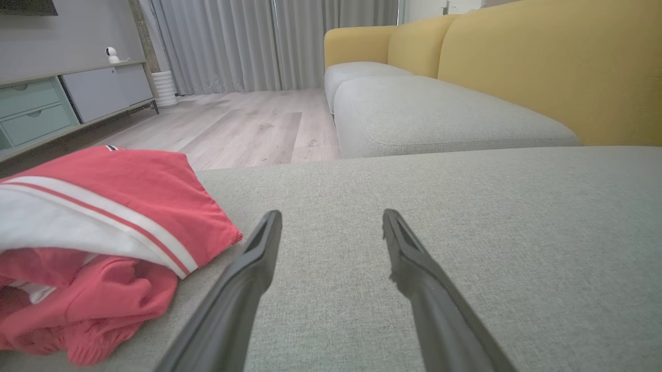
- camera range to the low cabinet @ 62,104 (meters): 1.51
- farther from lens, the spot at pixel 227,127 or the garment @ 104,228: spot at pixel 227,127
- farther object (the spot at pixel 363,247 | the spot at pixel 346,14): spot at pixel 346,14
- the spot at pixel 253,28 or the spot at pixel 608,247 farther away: spot at pixel 253,28
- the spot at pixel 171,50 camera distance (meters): 3.15
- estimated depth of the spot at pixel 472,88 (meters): 1.13
